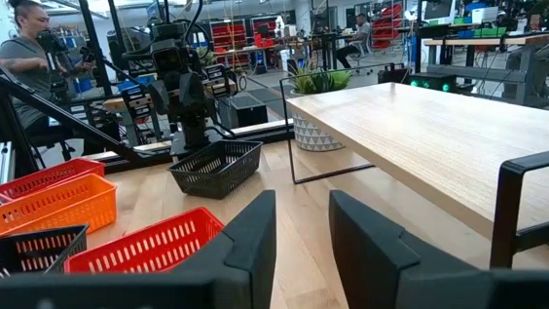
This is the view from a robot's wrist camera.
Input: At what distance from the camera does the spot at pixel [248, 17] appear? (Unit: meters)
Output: 3.407m
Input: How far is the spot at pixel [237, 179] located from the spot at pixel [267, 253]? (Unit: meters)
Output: 0.499m
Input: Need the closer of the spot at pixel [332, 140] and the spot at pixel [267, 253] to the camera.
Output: the spot at pixel [267, 253]
